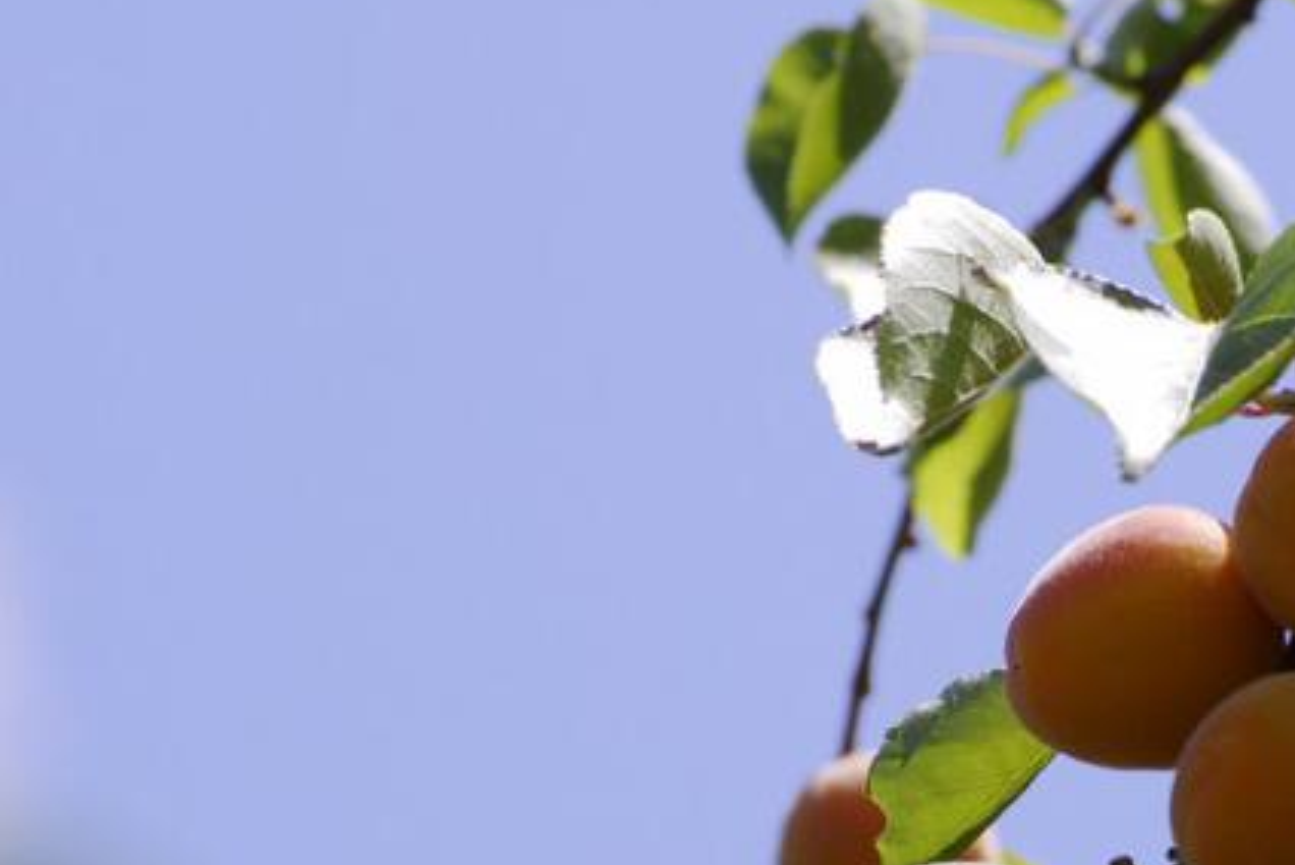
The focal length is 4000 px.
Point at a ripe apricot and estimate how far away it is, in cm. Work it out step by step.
Pixel: (1137, 637)
Opposite edges: (1033, 732), (1232, 548)
Apparent span = √((1232 − 1033)² + (732 − 548)²) = 271 px
Real span ≈ 4.5 cm
Depth = focal length × real span ÷ apparent span = 4000 × 4.5 ÷ 271 = 66.4 cm
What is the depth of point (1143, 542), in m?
0.675
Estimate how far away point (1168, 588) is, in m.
0.669
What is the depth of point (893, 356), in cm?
66.2
